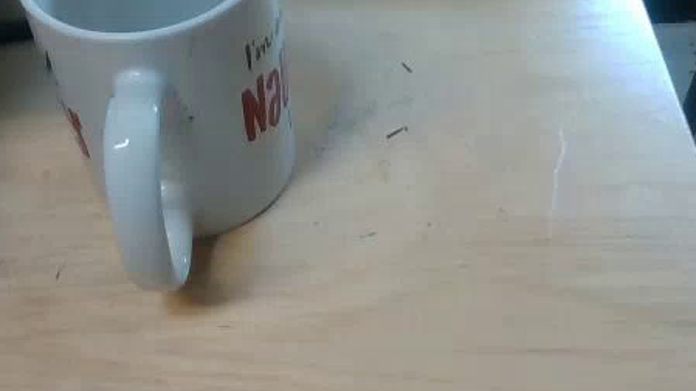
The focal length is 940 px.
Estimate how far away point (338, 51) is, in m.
0.400
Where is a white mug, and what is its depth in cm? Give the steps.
Location: (152, 5)
Endpoints: (64, 105), (288, 82)
Apparent size = sqrt((288 - 64)^2 + (105 - 82)^2) = 225 px
Real size ≈ 7.5 cm
Depth = focal length * real size / apparent size = 940 * 7.5 / 225 = 31.3 cm
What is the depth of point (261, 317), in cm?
32.8
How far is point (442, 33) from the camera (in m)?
0.400
